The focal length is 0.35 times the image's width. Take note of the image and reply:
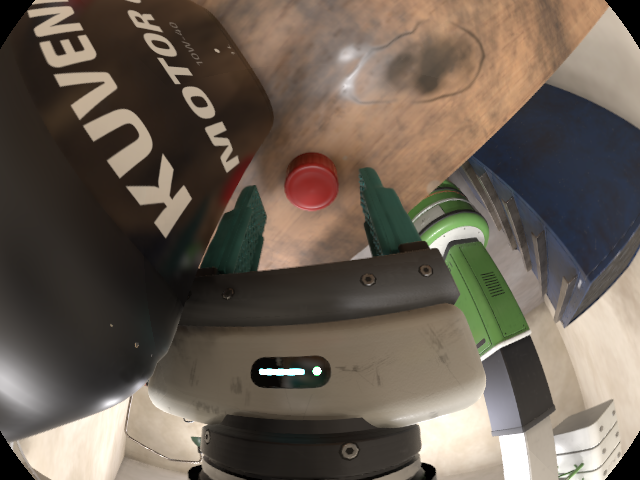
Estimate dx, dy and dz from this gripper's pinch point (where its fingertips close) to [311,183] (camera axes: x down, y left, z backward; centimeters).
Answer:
(-0.7, -0.1, 0.0)

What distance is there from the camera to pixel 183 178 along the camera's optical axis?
0.128 ft

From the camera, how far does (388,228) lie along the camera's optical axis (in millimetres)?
92

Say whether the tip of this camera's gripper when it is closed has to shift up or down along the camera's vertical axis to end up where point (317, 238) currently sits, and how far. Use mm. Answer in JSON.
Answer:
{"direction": "down", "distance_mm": 30}

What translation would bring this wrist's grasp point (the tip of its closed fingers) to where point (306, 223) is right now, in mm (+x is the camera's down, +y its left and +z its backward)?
(17, 5, -51)

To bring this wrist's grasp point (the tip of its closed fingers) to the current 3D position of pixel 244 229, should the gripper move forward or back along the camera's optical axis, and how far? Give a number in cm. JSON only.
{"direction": "back", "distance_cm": 4.0}

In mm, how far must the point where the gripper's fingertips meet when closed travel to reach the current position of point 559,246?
572

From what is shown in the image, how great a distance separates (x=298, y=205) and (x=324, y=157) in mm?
40

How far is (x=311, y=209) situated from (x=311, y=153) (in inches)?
1.63

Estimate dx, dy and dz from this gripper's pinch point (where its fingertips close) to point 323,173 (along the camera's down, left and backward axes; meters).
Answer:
(-0.013, -0.009, 0.005)

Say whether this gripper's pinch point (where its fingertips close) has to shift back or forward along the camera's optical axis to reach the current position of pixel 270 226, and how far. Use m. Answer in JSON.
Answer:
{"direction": "forward", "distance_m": 0.052}

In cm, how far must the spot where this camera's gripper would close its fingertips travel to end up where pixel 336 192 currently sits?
1.9

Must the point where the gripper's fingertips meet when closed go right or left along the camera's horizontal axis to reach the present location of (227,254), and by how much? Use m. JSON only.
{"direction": "left", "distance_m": 0.035}

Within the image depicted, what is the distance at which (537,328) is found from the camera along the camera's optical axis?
261.4 centimetres

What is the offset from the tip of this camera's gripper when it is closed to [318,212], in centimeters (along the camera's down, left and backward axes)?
(0.8, -0.6, -4.3)

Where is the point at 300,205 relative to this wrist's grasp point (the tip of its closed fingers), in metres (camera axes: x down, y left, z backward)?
(0.007, 0.007, -0.012)

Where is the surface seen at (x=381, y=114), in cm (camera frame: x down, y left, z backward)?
(-8.8, -4.3, -13.6)

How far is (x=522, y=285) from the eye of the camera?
2088 mm

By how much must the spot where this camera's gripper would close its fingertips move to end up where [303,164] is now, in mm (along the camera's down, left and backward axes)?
(-18, 4, 8)

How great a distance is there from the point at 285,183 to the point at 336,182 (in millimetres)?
35
